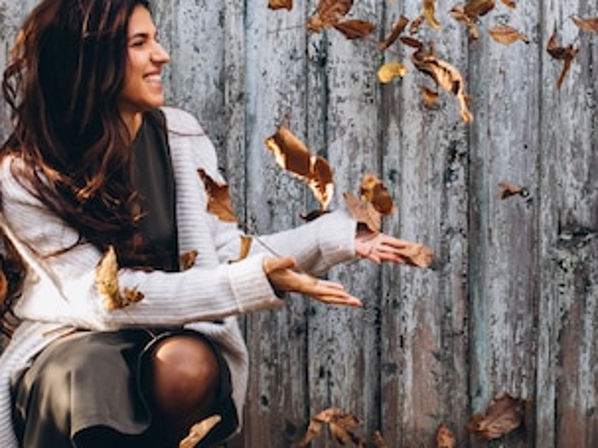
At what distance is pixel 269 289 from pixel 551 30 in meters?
1.14

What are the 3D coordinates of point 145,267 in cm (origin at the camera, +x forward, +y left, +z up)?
(271, 37, -10)

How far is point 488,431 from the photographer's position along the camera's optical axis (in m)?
3.04

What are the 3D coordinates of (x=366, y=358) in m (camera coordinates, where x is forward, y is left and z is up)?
(3.09, -0.19, -0.37)

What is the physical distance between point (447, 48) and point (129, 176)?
932mm

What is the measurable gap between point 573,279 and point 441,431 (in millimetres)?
557

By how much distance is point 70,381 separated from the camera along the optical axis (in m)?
2.48

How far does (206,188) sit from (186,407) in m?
0.54

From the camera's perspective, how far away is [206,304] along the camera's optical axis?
2494 millimetres

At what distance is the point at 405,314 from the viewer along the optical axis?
3071 mm

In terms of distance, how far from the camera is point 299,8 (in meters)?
3.02

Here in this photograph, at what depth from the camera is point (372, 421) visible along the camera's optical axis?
10.2 ft

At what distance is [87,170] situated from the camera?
2.63 m

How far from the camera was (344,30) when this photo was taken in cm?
287

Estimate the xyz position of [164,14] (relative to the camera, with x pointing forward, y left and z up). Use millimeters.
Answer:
(3036, 365, 571)

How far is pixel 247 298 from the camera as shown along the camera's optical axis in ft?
8.09

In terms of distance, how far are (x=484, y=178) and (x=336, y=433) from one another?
0.80 m

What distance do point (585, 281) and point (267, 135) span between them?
38.1 inches
